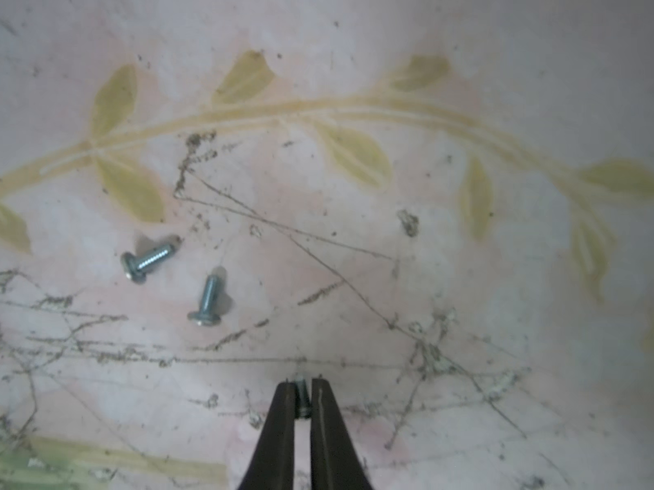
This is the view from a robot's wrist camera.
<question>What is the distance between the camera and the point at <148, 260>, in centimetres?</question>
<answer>9.1 cm</answer>
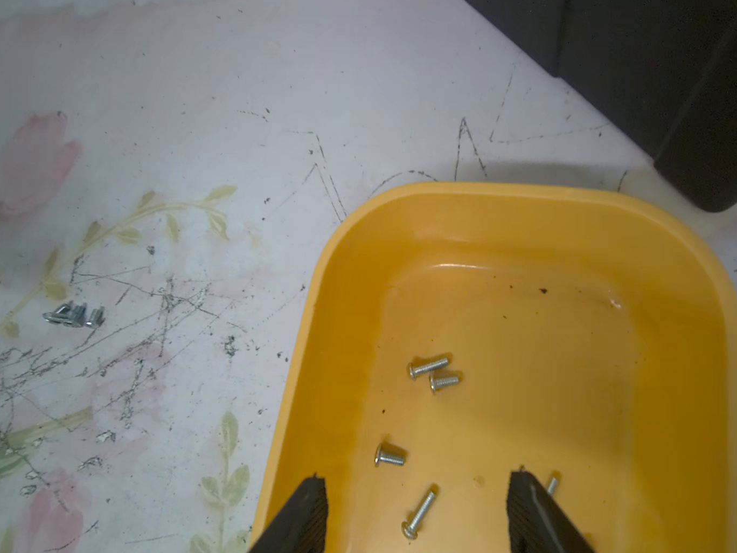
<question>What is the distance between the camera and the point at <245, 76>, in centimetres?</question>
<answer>32.4 cm</answer>
